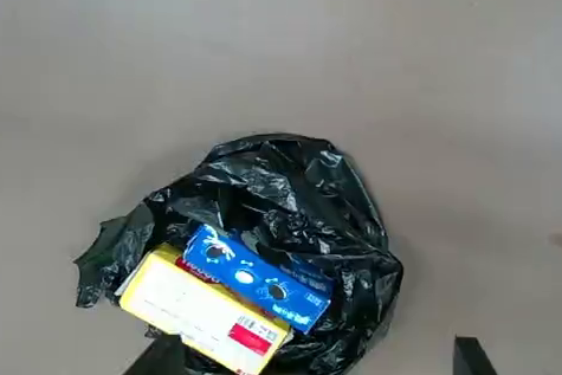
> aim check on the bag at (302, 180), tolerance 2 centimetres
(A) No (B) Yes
(A) No
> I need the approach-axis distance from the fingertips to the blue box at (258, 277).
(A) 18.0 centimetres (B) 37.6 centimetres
(B) 37.6 centimetres
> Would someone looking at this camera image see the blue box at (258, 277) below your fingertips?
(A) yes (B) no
(B) no
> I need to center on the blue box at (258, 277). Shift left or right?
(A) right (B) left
(B) left
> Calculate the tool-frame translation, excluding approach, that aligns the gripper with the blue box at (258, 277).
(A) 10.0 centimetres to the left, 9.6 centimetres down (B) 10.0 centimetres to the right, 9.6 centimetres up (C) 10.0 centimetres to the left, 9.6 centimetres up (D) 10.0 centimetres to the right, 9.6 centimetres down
(A) 10.0 centimetres to the left, 9.6 centimetres down
